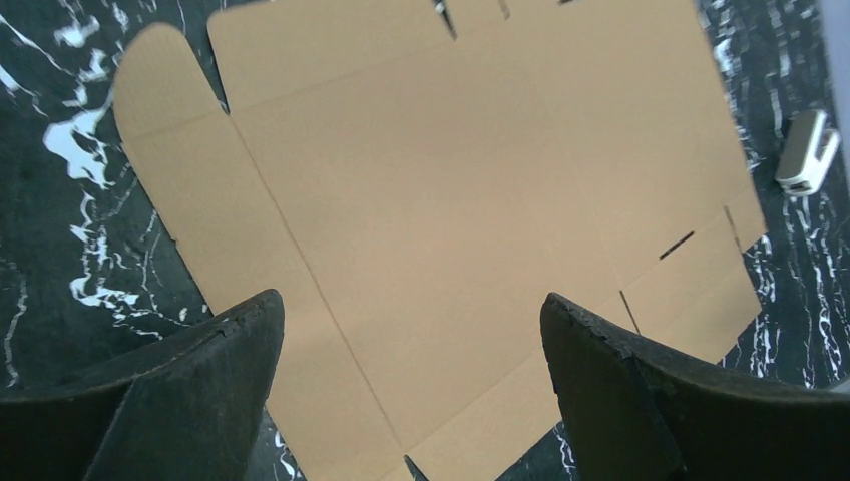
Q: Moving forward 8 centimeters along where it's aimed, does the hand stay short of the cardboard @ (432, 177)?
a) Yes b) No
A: a
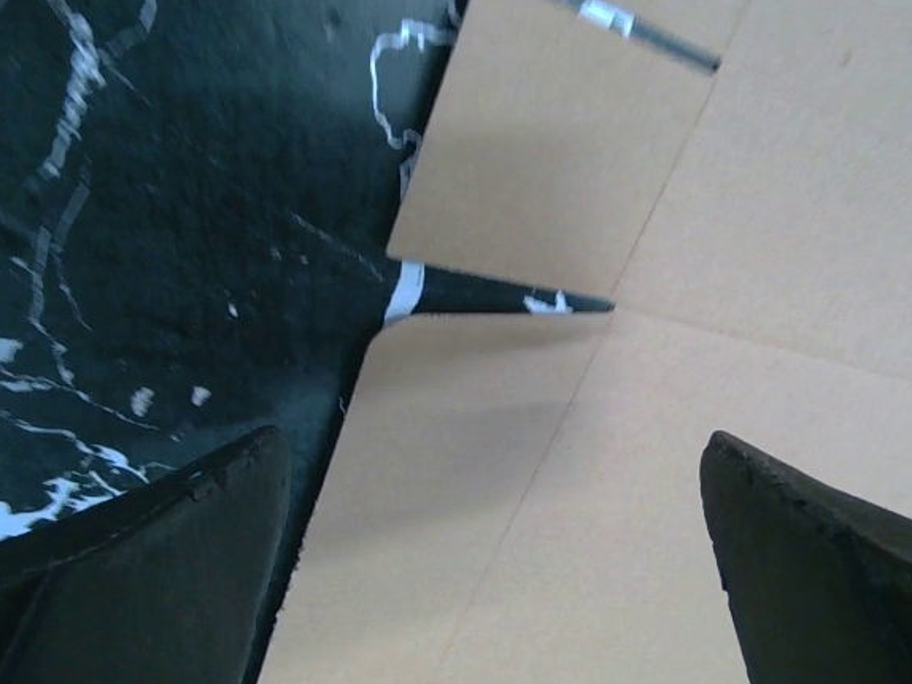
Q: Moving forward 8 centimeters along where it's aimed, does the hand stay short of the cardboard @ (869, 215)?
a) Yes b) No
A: b
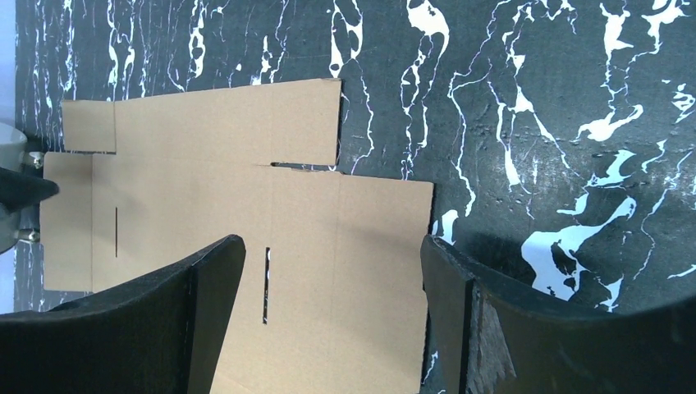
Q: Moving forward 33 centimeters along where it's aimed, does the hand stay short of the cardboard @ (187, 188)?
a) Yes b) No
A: b
